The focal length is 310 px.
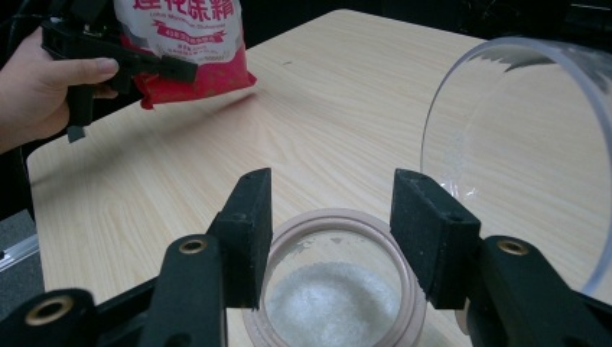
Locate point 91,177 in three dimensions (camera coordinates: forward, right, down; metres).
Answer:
(0.369, -0.253, 0.005)

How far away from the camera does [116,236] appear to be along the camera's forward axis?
0.973ft

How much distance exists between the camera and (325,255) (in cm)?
16.1

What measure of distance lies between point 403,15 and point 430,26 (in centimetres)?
14.1

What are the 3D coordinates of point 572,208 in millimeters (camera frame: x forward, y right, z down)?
(242, 207, 28)

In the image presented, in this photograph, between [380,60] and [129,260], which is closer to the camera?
[129,260]

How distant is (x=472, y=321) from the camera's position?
0.068m

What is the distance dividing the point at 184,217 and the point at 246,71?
20.4 centimetres

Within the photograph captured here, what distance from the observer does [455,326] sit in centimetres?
19.7

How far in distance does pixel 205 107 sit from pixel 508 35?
1745 mm

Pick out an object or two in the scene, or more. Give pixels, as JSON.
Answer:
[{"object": "lid", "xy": [527, 145]}]

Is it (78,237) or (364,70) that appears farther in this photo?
(364,70)

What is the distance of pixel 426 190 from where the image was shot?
8.5 cm

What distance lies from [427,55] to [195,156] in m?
0.348

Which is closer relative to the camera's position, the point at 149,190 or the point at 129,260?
the point at 129,260

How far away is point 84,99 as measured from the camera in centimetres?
33.4

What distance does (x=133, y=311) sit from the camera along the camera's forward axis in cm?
6.5

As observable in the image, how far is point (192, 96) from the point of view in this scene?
1.246ft
